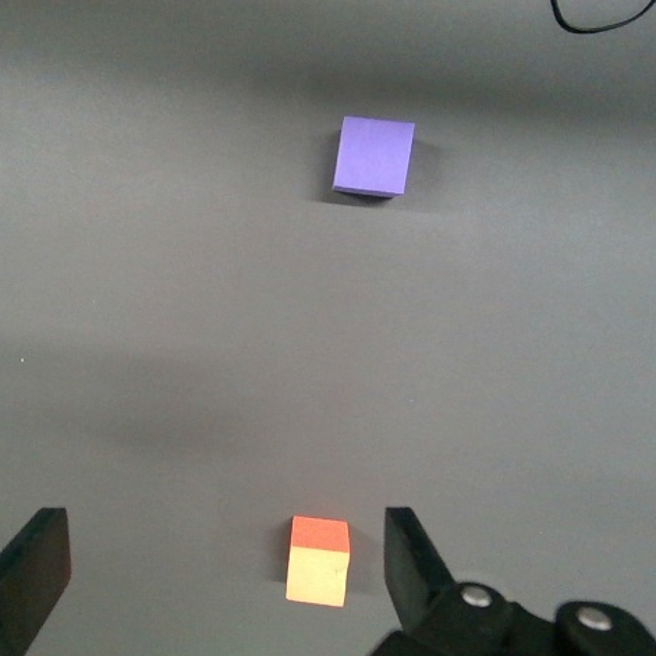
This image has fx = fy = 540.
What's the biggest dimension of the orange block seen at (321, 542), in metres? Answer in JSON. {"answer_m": 0.084}
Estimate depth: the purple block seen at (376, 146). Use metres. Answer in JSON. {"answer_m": 0.471}
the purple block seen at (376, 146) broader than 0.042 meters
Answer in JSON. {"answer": true}
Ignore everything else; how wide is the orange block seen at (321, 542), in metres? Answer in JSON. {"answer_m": 0.058}
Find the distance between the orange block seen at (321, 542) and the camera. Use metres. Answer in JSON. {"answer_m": 0.560}
